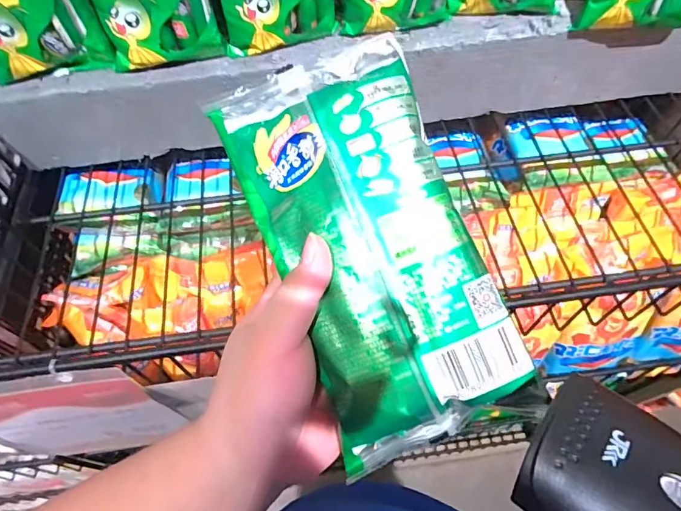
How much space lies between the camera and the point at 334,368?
0.212 m

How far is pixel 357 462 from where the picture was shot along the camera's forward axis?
0.222 meters

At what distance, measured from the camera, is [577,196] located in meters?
0.522

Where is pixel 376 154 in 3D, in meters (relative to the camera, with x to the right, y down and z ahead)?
(0.017, -0.048, 0.211)

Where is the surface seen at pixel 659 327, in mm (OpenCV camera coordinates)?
(381, 86, 530)

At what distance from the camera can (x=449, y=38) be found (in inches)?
16.10

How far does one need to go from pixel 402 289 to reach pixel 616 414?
97 millimetres

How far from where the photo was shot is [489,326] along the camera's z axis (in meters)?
0.206

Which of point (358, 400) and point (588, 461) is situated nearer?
point (588, 461)

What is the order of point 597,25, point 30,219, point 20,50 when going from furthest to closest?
1. point 30,219
2. point 597,25
3. point 20,50

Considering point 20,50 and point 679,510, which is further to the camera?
point 20,50

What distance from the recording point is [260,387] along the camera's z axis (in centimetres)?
19.4

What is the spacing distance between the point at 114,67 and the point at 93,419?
0.306 m

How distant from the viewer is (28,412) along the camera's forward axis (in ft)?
1.032

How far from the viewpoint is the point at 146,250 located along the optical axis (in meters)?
0.497

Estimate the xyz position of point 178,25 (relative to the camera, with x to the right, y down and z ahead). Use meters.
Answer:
(-0.137, -0.194, 0.369)

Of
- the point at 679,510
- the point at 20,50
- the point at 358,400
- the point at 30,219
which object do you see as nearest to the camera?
the point at 679,510

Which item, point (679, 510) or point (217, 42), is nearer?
point (679, 510)

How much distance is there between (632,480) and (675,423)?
1.508m

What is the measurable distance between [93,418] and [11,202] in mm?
248

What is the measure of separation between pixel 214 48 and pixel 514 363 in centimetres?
36.0

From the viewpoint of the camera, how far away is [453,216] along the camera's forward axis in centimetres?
21.1

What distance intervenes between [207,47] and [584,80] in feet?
1.277
